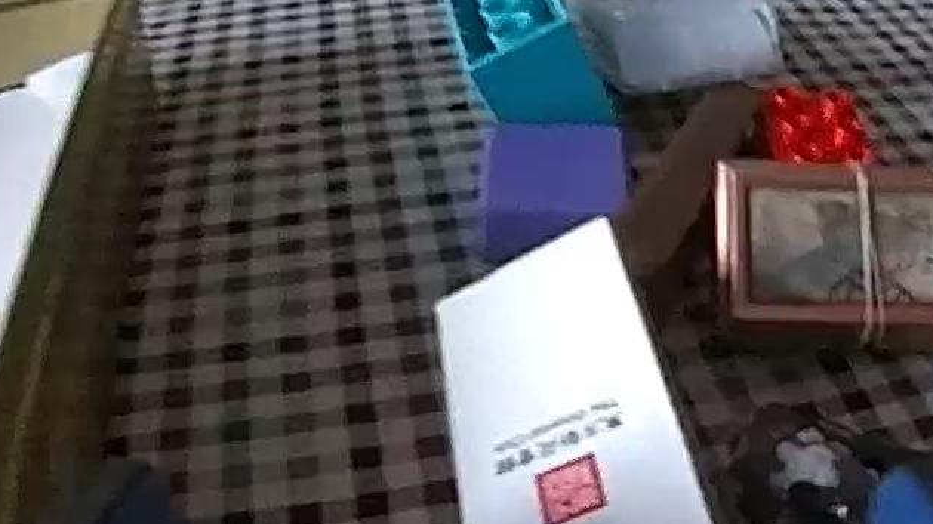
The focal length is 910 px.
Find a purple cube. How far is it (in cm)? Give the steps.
Location: (550, 182)
Edges: (479, 195), (625, 195)
Apparent span = 625 − 479 = 146 px
Actual span ≈ 3.6 cm
Distance = focal length × actual span / apparent span = 910 × 3.6 / 146 = 22.4 cm
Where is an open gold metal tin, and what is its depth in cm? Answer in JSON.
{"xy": [40, 302], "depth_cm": 15.2}
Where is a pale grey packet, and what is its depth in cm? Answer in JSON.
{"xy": [677, 30], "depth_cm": 25.6}
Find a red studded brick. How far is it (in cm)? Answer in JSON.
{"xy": [813, 126], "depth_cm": 24.9}
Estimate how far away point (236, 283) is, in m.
0.22
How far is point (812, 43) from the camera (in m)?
0.33
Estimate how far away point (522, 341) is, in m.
0.17
